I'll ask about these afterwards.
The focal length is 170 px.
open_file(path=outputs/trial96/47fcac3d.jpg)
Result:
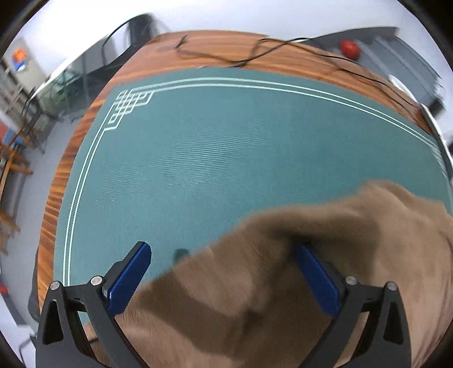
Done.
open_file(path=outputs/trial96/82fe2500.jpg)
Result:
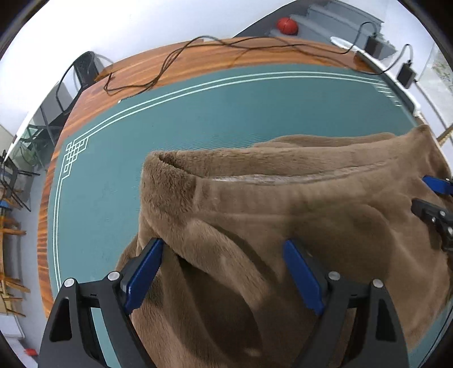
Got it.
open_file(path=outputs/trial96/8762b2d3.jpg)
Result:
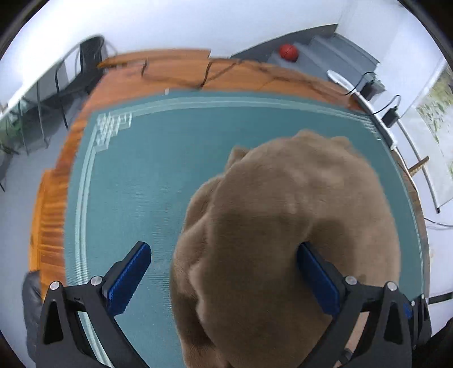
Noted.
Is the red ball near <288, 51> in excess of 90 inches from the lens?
no
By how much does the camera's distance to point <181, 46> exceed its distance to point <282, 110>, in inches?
30.7 inches
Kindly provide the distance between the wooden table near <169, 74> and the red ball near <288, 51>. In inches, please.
61.6 inches
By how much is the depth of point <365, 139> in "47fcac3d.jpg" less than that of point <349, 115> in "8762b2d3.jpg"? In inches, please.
8.6 inches
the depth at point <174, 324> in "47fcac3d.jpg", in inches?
3.6 inches
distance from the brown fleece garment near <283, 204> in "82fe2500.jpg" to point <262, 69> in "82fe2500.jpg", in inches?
9.6 inches
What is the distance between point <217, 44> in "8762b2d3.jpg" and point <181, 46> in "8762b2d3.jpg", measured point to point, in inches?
12.8 inches
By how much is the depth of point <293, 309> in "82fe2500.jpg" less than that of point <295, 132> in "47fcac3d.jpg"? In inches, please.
2.1 inches
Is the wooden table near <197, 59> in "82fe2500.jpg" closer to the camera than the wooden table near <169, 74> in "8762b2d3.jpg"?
yes
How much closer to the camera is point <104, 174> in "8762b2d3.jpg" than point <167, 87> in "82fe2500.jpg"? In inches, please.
1.4 inches
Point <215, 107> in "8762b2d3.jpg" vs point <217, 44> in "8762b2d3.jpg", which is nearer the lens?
point <215, 107> in "8762b2d3.jpg"
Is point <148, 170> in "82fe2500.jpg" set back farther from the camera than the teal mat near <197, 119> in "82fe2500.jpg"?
no
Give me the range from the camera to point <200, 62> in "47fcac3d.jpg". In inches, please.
7.8 inches
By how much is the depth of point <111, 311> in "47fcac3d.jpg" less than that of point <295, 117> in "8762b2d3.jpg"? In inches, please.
9.6 inches
